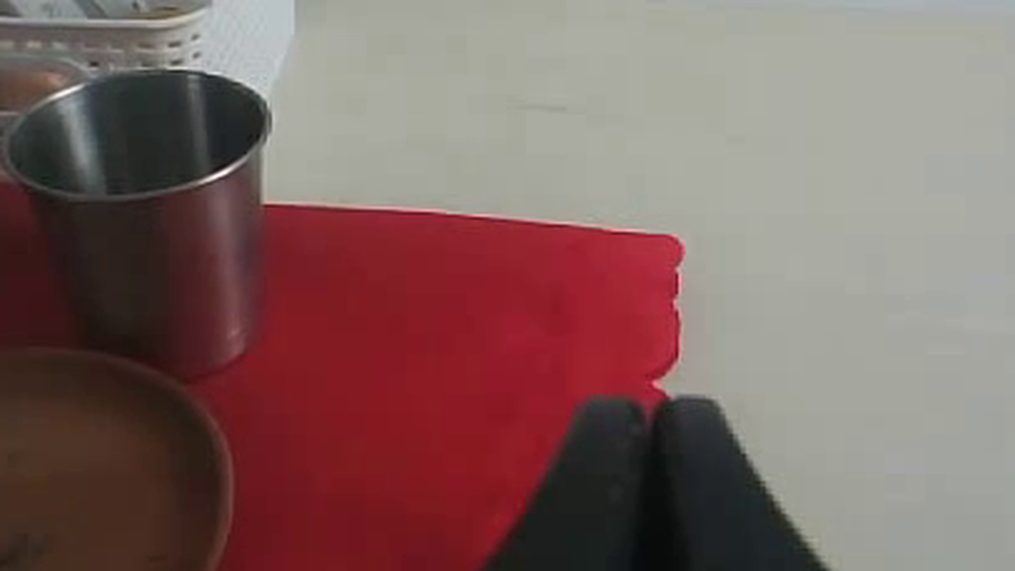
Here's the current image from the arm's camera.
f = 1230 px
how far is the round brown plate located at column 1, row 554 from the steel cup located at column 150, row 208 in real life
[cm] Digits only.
9.8
